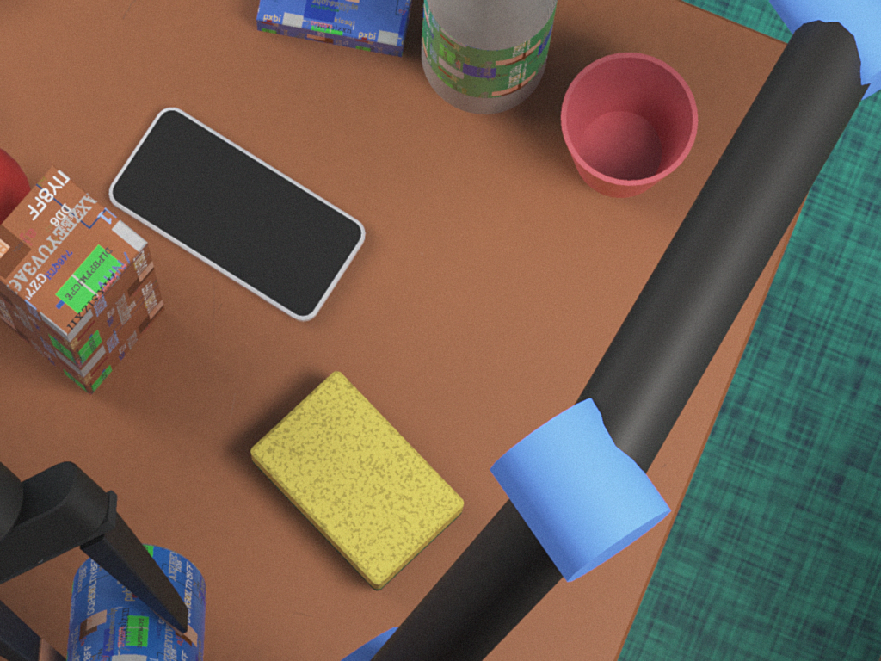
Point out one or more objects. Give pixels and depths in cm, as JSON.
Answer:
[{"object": "box", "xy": [75, 281], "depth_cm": 217.5}, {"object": "cup", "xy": [628, 123], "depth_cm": 239.1}]

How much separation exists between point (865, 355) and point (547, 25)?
1.063m

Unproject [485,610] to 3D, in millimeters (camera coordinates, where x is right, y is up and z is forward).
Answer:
(21, -133, 1885)

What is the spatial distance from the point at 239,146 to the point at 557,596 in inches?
13.00

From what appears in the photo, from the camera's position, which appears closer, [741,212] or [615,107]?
[741,212]

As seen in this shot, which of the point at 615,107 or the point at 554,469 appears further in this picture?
the point at 615,107

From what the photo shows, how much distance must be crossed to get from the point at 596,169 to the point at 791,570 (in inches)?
36.03

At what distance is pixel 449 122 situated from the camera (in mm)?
2393

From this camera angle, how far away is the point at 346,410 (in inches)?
91.50

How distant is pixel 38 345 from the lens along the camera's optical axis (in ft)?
7.637

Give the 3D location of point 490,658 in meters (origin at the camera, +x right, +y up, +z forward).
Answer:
(0.030, -0.193, 2.332)

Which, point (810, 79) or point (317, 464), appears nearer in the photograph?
point (810, 79)

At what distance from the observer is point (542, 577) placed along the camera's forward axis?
1.823 m

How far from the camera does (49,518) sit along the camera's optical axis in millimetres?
2060

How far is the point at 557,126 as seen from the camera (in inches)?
94.24

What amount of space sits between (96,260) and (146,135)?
217mm

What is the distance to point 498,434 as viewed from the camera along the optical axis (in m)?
2.358

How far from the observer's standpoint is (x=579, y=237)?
2.381 meters
